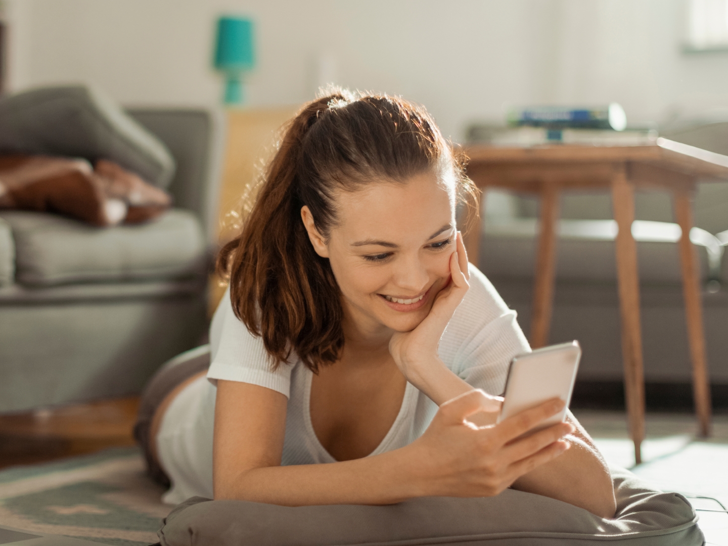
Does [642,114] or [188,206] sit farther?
[642,114]

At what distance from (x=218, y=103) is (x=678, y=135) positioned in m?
2.11

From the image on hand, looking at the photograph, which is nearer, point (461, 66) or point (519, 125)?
point (519, 125)

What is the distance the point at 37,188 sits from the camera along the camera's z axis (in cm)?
180

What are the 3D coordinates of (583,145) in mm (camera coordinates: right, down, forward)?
(399, -231, 1585)

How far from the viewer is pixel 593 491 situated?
1.00m

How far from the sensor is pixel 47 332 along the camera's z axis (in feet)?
5.81

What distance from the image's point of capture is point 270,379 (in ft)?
3.30

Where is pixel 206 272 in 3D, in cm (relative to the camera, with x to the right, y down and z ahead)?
(-40, 0, 223)

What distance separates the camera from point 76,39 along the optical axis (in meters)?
4.21

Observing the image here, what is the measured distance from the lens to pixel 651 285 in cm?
217

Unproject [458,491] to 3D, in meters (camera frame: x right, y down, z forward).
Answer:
(0.09, 0.21, 0.83)

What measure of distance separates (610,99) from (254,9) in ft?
5.42

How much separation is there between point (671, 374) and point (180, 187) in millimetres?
1343

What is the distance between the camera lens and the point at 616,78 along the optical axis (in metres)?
3.35

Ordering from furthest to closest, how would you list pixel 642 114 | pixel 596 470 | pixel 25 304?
pixel 642 114
pixel 25 304
pixel 596 470

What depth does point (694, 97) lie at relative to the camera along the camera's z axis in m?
3.26

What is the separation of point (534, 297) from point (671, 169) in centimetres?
45

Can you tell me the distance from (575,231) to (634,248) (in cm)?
68

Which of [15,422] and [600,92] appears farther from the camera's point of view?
[600,92]

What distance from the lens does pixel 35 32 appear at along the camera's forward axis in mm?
4256

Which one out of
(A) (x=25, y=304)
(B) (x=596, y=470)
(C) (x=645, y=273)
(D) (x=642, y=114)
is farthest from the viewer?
(D) (x=642, y=114)

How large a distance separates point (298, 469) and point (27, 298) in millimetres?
1007
